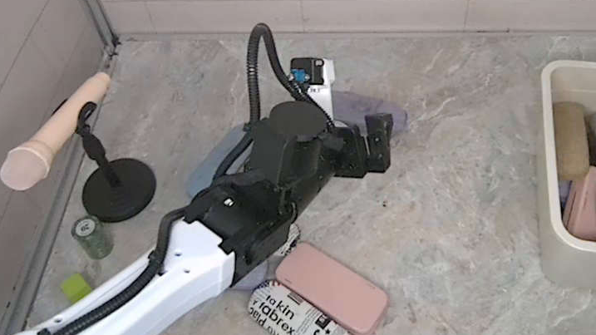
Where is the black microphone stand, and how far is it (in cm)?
(113, 193), 96.5 cm
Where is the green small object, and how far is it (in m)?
(96, 239), 0.875 m
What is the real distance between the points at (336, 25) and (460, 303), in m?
0.607
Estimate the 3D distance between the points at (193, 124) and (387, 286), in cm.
44.9
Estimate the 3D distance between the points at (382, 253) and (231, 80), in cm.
44.6
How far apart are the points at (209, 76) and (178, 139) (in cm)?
15.1
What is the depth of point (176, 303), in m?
0.502
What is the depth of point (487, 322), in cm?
86.6
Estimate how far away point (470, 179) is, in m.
1.019
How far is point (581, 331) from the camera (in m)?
0.861
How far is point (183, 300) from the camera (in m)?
0.506
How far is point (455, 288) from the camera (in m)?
0.898
